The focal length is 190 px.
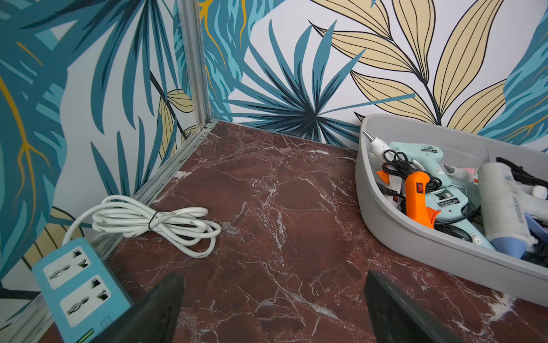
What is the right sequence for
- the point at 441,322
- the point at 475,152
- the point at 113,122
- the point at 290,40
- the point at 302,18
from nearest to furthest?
the point at 441,322
the point at 113,122
the point at 302,18
the point at 290,40
the point at 475,152

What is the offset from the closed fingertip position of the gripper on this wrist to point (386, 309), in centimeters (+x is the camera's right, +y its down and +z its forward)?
(4.6, 0.3, -1.7)

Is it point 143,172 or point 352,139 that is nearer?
point 143,172

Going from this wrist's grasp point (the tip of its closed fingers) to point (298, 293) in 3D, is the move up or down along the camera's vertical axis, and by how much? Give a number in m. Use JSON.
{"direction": "down", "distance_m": 0.102}

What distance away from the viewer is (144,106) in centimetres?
36.9

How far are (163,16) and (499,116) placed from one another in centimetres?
74.1

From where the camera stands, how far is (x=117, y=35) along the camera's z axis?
0.290m

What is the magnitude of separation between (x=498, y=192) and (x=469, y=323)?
0.626 ft

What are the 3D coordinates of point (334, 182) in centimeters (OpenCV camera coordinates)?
(13.1, 2.5, 41.1)

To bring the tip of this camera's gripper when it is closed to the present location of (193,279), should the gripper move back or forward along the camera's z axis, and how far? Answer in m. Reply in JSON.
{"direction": "forward", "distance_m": 0.155}

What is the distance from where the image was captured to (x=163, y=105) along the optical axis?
416 millimetres

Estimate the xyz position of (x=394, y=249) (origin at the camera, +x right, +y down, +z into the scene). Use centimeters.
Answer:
(18.7, 11.4, 29.6)

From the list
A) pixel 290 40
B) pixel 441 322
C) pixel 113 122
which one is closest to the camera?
pixel 441 322

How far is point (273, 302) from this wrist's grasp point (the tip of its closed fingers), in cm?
18.2

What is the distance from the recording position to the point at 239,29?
428mm

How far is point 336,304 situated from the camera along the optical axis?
249 mm

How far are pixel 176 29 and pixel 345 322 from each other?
57.2 centimetres

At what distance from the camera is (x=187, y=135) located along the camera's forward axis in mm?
534

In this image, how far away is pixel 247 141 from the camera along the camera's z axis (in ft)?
1.571

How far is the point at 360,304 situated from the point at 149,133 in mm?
462

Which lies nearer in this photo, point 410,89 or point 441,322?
point 441,322

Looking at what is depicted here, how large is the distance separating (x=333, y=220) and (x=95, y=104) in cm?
41.1

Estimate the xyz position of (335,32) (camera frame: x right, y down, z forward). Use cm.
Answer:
(12.9, -26.8, 39.7)

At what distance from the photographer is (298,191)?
0.381 m

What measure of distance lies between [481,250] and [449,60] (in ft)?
1.179

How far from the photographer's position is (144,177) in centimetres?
40.6

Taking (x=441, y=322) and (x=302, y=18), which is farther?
(x=302, y=18)
